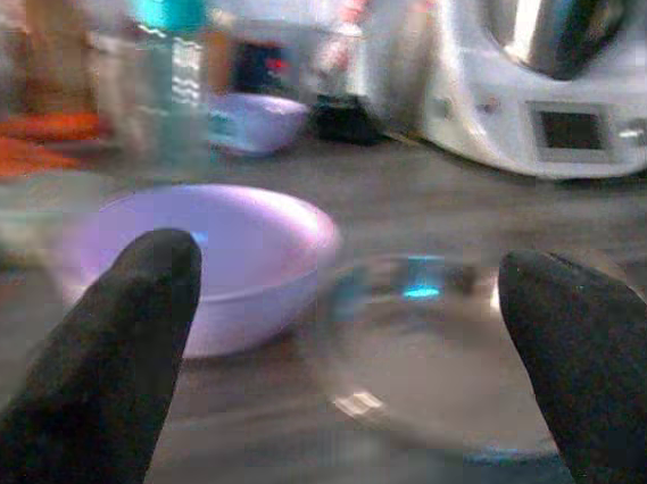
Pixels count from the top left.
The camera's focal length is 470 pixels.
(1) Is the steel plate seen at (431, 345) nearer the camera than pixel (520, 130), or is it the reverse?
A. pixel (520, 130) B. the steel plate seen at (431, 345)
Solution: B
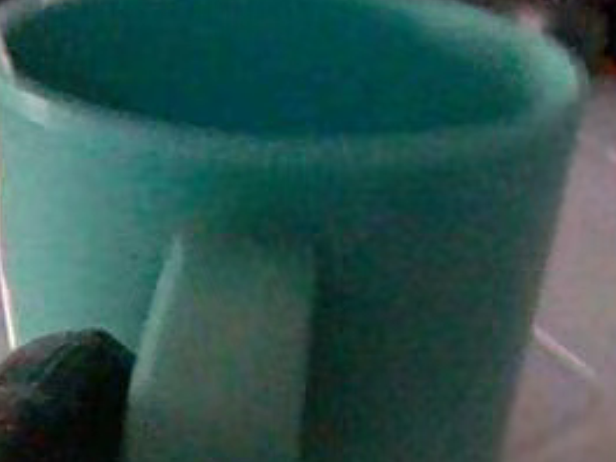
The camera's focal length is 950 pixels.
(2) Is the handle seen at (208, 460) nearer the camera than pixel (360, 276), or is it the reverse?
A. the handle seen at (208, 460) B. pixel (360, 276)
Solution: A
